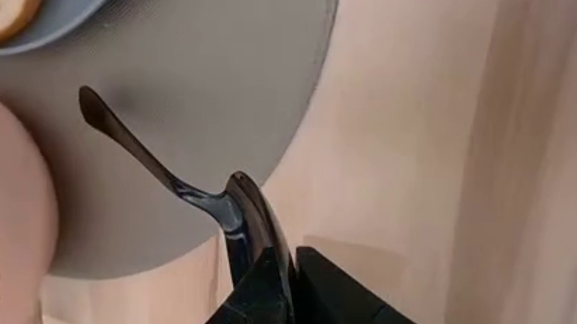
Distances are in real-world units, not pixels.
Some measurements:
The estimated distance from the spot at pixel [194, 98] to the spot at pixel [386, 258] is 12.2 cm.
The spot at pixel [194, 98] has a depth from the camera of 22.9 cm.
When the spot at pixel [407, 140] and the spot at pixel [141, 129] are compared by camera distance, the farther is the spot at pixel [141, 129].
